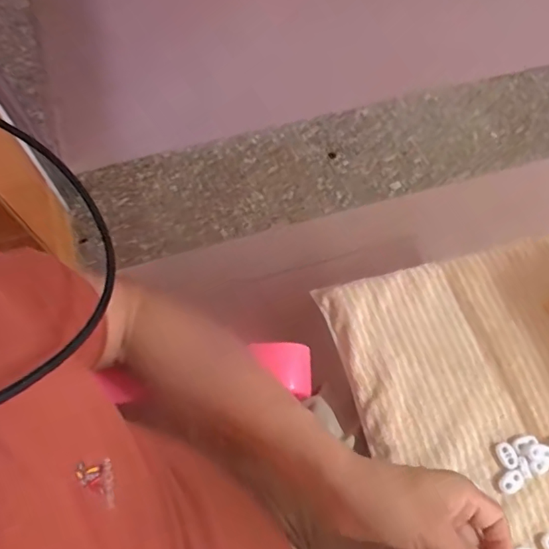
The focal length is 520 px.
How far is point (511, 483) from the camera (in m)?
0.44
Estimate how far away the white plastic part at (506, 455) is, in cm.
44.9
